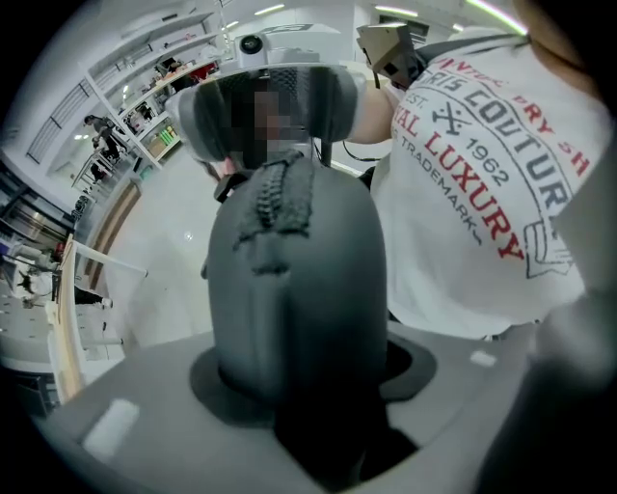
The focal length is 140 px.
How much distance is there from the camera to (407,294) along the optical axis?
223 mm

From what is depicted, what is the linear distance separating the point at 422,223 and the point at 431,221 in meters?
0.015

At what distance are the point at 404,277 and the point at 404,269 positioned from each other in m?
0.014

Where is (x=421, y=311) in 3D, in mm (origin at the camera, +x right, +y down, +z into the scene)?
(187, 110, 200)

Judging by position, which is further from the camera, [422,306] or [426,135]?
[422,306]

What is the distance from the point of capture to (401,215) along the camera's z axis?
0.206 meters

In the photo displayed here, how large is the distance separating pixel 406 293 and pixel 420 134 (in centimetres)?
24.7

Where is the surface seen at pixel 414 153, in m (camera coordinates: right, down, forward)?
(0.136, -0.123, 0.150)

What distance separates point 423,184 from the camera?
0.502 ft

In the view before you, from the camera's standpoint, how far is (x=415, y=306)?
210 millimetres

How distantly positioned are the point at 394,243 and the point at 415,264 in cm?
5.2

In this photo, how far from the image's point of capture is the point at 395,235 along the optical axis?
0.748ft

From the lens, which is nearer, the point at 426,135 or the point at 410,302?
the point at 426,135

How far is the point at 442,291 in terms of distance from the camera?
15.8 cm

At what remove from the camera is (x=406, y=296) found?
0.745ft

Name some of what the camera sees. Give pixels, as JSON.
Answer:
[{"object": "dark glasses case", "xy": [299, 289]}]

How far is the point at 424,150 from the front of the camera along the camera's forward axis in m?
0.133
